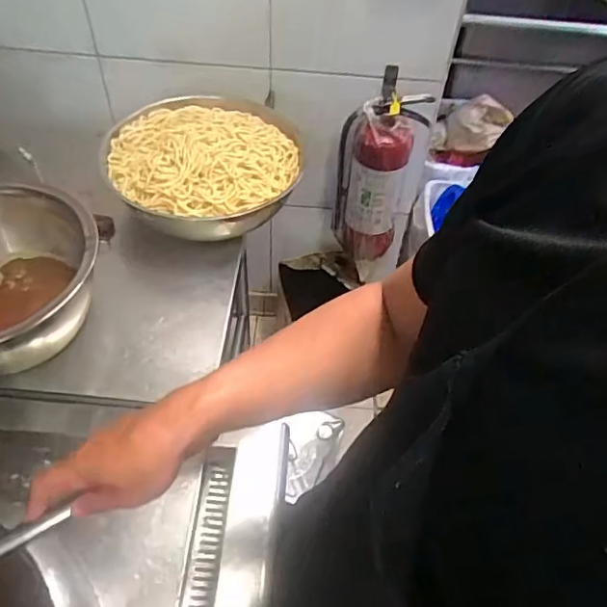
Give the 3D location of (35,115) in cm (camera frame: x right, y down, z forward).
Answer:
(-64.0, -44.9, 129.8)

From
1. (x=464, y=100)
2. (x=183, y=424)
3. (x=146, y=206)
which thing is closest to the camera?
(x=183, y=424)

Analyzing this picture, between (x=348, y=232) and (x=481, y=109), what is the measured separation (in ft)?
1.998

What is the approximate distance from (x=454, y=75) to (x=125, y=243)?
118.4cm

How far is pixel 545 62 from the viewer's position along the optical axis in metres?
1.779

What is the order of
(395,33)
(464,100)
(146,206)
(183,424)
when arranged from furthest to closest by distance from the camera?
(464,100) > (395,33) > (146,206) > (183,424)

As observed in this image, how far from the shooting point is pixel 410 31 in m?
1.121

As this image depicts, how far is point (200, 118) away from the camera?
3.354 ft

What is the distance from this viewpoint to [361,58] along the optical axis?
115.2 centimetres

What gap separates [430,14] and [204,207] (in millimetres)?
630

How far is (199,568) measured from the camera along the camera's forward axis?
741mm

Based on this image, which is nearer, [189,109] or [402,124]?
[189,109]

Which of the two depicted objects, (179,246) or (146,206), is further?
(179,246)

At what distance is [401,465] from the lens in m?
0.277

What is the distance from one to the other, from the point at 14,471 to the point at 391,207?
0.949 m

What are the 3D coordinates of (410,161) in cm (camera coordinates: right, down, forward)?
(24.8, -32.7, 125.4)

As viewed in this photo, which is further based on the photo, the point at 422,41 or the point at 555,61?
the point at 555,61

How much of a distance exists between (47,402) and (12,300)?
0.758ft

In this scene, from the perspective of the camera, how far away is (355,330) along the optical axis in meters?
0.481

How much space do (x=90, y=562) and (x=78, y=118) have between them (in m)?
1.037

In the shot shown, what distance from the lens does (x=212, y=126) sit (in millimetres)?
991

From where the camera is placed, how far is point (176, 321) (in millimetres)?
879

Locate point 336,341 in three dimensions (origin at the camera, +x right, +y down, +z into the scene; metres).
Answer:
(0.029, 0.033, 0.478)
